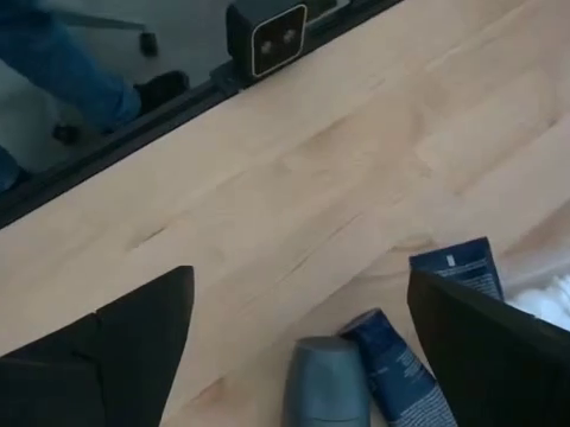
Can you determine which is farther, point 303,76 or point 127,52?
point 127,52

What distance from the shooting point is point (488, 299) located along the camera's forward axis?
0.086m

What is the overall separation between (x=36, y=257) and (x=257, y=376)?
0.148 metres

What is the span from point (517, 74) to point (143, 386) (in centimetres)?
32.0

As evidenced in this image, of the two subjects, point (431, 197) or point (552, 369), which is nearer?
point (552, 369)

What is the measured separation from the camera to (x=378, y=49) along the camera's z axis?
0.282 m

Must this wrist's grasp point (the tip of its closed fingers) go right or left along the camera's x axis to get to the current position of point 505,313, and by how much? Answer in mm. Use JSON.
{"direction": "right", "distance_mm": 37}

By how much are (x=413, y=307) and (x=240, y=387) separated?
0.460ft

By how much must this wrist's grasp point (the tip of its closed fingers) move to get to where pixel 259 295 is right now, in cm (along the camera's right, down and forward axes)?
(-2.2, 3.0, 11.4)

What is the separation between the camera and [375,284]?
23.2 centimetres

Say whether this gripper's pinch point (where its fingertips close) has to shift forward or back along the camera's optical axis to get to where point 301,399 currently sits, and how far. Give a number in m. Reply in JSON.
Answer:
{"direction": "forward", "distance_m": 0.077}

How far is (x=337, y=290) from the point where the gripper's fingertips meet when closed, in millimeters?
125

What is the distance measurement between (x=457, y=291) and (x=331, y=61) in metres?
0.227

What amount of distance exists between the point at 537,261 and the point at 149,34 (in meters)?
1.206

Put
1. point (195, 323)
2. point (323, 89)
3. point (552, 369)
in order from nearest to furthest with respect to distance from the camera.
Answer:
point (552, 369) < point (195, 323) < point (323, 89)

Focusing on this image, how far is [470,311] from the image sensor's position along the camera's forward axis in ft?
0.258

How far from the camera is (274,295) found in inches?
8.84

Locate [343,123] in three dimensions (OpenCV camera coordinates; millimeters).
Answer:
(40, -61, 262)

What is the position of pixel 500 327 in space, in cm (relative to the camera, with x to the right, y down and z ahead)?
(3.9, 2.1, 7.1)

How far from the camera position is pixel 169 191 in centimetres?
23.9

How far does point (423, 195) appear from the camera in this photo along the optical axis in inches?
9.87

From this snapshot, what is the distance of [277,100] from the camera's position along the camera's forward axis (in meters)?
0.263

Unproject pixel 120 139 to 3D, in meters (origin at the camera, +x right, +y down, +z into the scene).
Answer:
(-0.106, -0.048, 0.243)

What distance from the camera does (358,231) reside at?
24.0 cm

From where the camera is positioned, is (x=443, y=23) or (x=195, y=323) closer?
(x=195, y=323)

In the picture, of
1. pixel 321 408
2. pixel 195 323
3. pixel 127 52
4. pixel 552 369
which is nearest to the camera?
pixel 552 369
